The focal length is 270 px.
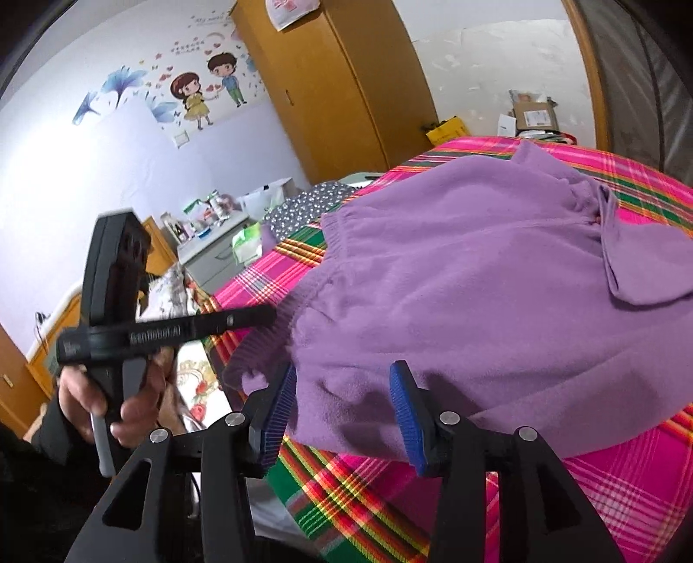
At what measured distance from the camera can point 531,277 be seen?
0.15m

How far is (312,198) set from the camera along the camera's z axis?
26.41 inches

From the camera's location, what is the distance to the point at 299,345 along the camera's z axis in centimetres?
21.4

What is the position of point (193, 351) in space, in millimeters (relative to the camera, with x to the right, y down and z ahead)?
(-534, 189, 816)

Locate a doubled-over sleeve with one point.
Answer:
(641, 264)

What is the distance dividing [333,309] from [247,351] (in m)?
0.08

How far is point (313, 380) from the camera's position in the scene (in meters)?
0.18

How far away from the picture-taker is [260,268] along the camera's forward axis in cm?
36.7

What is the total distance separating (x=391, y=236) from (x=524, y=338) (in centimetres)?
15.7

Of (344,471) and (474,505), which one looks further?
(344,471)

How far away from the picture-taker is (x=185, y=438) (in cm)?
6.6

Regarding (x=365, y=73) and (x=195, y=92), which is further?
(x=195, y=92)

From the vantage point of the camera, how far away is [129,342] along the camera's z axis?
0.396 ft

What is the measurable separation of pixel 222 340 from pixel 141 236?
5.66 inches

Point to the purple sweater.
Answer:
[498,277]

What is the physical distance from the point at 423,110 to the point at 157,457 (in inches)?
65.77

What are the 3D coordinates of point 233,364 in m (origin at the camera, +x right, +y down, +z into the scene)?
(-0.089, 0.053, 0.195)

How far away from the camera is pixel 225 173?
145.9cm

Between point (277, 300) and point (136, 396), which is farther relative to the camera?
point (277, 300)
